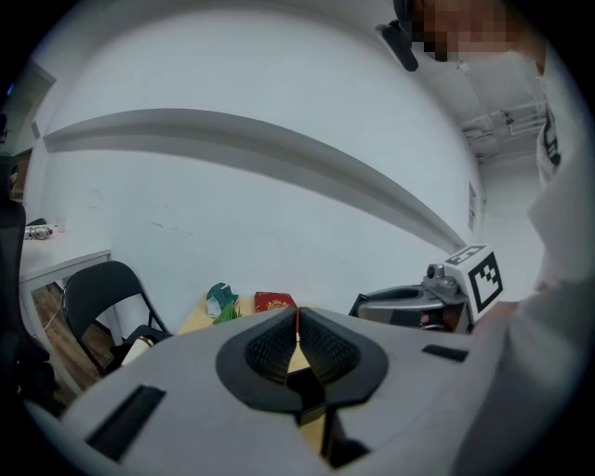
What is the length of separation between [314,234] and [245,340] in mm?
650

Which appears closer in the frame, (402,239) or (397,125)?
(397,125)

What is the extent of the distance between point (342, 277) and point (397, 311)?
0.667 metres

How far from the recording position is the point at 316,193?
67.0cm

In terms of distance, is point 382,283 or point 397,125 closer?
point 397,125

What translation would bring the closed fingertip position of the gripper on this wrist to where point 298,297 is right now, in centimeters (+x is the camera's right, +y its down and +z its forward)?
(-0.2, 26.2, 60.5)

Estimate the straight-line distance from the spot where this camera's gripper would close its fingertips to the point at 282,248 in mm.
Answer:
559

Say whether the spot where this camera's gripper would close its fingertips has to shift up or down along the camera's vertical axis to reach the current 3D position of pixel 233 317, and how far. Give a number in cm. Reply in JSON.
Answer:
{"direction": "down", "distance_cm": 20.0}

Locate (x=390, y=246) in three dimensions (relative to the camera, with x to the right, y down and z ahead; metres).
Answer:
(0.618, 0.058, 0.831)

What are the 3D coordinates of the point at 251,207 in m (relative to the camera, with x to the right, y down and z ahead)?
(-0.209, -0.137, 0.607)

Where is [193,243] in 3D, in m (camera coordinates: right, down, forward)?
(-0.481, 0.023, 0.562)

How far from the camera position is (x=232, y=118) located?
0.416m

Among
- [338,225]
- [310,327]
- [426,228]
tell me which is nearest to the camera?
[310,327]

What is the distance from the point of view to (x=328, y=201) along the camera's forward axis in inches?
27.13

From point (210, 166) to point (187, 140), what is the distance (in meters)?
0.203

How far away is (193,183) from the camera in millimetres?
530

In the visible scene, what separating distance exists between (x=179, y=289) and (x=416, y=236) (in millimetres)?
1582

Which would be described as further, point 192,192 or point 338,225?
point 338,225

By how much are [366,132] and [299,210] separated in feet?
1.660

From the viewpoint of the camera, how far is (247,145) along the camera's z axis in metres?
0.563

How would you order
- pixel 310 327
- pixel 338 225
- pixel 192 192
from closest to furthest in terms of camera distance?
pixel 310 327
pixel 192 192
pixel 338 225

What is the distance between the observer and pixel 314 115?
467 mm

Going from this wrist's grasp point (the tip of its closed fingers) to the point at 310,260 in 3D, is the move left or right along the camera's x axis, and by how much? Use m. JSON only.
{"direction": "right", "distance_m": 0.054}

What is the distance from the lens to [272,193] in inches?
24.43

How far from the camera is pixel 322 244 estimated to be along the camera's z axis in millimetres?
709

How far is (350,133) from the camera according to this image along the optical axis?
0.513 metres

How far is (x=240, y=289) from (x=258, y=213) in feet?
1.251
